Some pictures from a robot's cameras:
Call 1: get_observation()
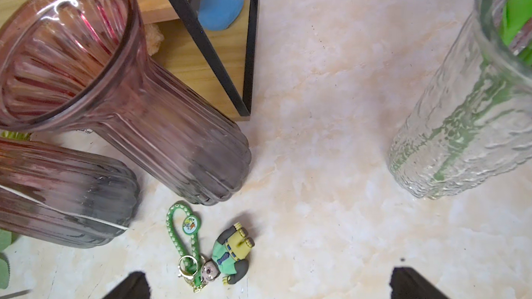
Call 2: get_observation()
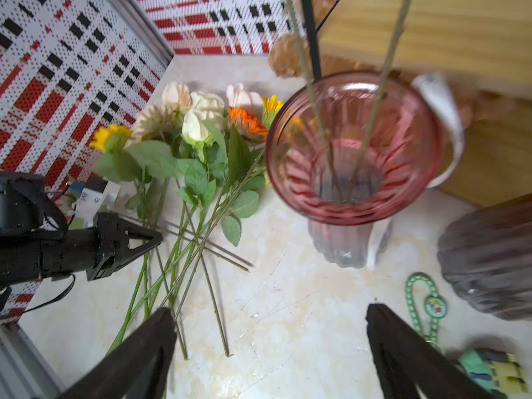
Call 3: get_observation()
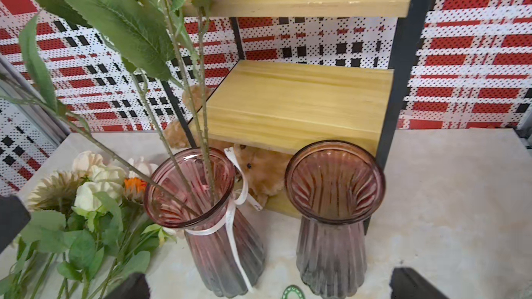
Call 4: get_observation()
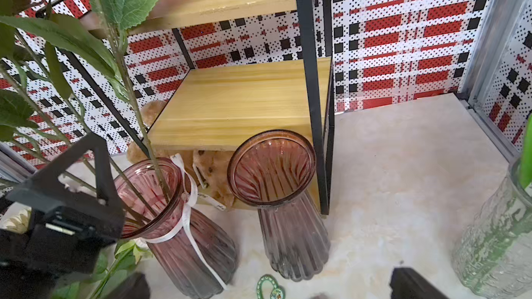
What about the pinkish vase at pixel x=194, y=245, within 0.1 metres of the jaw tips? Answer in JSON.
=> {"answer": false}
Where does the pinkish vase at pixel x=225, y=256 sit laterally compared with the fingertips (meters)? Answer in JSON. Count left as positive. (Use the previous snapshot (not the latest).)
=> {"left_m": 0.057}
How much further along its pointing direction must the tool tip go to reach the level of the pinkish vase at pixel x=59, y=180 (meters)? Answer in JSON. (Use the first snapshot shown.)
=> {"answer_m": 0.137}
